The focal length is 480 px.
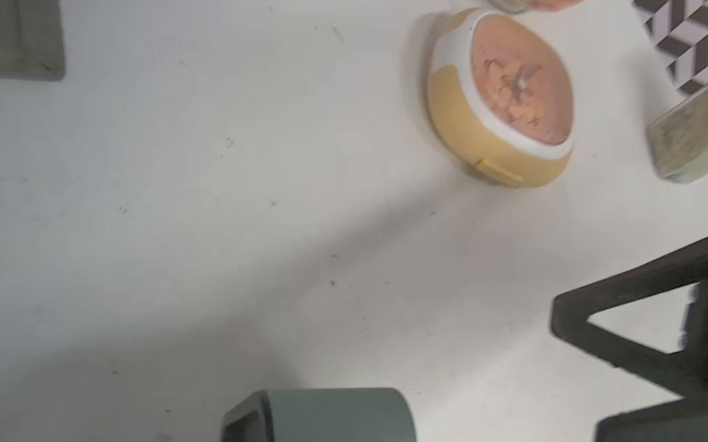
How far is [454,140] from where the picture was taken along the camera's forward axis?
0.283m

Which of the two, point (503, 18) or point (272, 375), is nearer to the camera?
point (272, 375)

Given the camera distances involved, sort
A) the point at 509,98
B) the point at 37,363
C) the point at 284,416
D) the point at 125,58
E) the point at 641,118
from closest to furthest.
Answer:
the point at 284,416 < the point at 37,363 < the point at 125,58 < the point at 509,98 < the point at 641,118

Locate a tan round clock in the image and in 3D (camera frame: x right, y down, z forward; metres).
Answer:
(504, 97), at (0.089, -0.065, 0.274)

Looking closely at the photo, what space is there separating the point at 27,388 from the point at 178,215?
0.084 m

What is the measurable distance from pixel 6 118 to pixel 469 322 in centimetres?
22.7

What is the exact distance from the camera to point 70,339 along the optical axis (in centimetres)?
20.0

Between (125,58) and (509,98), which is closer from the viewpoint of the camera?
(125,58)

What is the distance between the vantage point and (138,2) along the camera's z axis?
10.39 inches

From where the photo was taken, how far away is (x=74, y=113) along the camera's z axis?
23.3 centimetres

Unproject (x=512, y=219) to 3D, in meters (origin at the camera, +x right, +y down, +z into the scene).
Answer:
(0.104, -0.001, 0.299)

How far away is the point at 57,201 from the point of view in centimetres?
21.7

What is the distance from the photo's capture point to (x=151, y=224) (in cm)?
22.6

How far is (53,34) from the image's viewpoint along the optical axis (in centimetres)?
24.1

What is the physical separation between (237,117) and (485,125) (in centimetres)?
13.0

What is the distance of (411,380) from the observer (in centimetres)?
24.1

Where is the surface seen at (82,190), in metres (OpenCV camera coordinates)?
(-0.109, -0.009, 0.222)

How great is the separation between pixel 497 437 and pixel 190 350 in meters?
0.166
